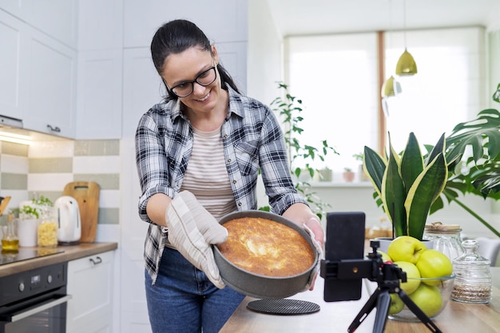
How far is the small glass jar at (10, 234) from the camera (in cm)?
252.9
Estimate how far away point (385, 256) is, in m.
1.01
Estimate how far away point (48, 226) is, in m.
2.77
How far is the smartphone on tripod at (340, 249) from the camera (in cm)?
76.7
